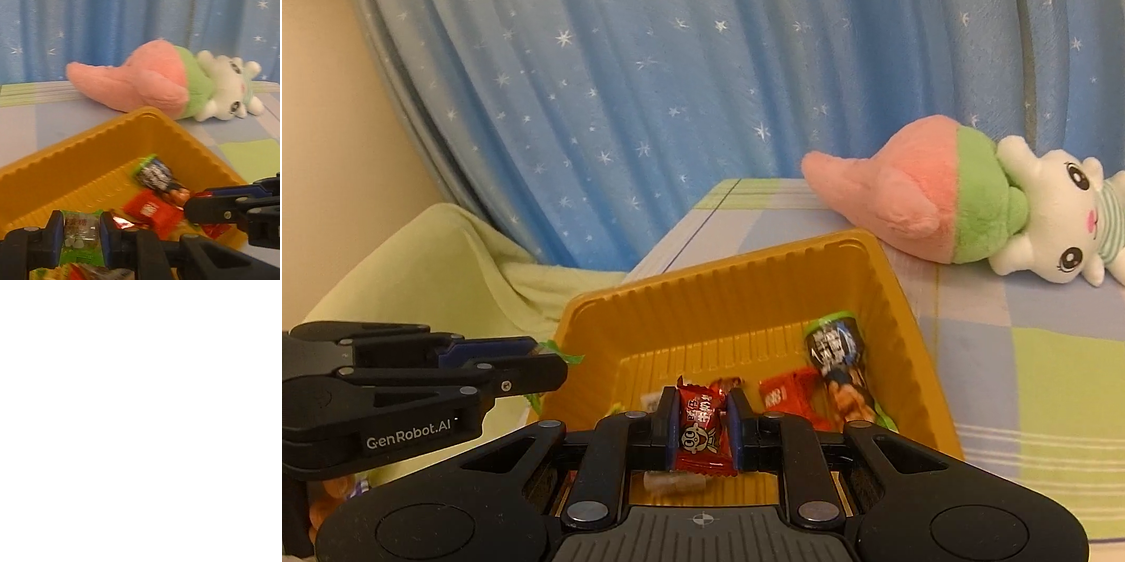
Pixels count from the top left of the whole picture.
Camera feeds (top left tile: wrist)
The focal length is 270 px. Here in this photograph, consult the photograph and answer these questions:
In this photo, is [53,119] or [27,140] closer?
[27,140]

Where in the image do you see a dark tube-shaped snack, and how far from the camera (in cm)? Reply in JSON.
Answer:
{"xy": [158, 176], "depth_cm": 34.9}

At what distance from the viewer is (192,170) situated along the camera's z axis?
349 mm

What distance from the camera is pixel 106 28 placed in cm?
65.7

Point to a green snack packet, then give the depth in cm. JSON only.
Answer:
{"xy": [81, 241], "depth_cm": 13.0}

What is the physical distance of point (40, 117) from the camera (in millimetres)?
460

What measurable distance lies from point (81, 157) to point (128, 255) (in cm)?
23.9

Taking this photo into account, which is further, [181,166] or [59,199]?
[181,166]

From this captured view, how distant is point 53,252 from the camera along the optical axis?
0.298ft

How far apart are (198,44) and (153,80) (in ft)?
1.133

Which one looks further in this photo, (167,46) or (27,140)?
(167,46)

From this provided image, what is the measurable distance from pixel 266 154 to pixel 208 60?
200mm

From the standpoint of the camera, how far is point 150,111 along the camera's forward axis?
37.8cm

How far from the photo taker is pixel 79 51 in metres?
0.624

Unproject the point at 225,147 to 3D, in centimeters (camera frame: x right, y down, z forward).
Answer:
(15.4, 1.2, 46.9)

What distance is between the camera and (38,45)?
1.851 feet

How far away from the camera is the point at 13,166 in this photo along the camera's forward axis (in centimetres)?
26.9

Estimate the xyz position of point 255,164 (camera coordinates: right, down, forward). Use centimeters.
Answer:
(20.5, 4.0, 44.6)

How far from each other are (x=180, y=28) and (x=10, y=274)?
0.627 m

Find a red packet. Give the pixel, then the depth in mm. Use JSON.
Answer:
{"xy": [150, 212], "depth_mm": 303}

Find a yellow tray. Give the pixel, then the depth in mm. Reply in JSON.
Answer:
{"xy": [32, 172], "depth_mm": 282}
